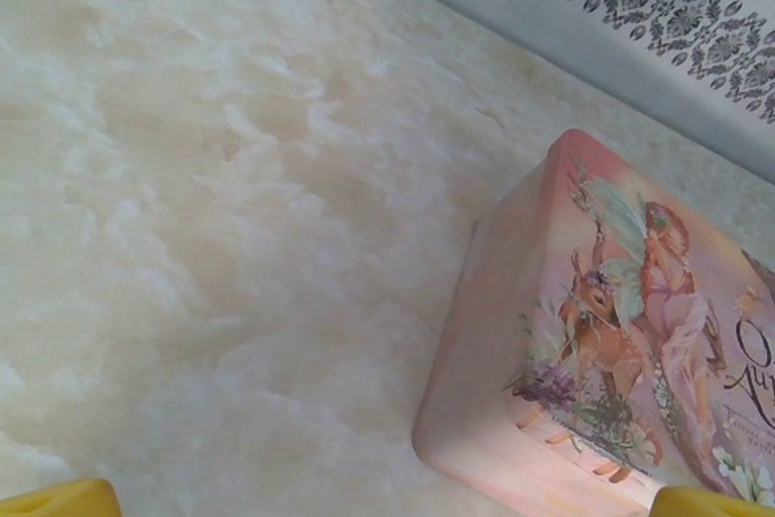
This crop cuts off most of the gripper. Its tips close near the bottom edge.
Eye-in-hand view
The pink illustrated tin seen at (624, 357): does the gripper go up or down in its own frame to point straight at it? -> Go down.
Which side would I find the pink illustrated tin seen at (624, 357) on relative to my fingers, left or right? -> The answer is right.
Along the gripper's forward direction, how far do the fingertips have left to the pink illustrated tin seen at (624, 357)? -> Estimated 0.12 metres.
